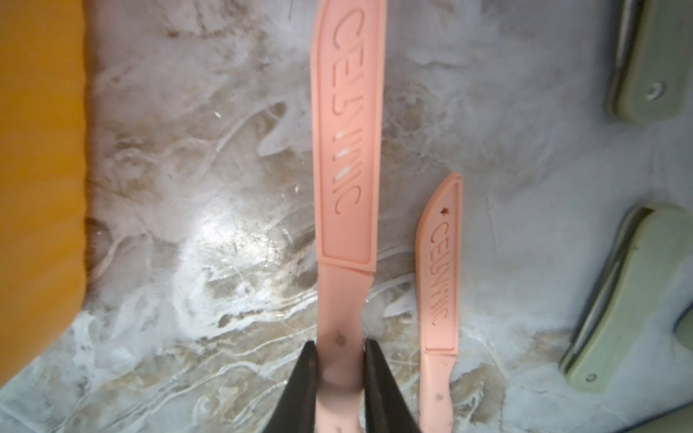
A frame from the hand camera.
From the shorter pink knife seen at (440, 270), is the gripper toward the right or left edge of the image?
left

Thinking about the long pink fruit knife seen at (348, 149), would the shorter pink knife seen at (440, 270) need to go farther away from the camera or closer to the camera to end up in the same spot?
closer

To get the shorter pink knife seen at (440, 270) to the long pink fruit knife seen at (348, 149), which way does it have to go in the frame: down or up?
up

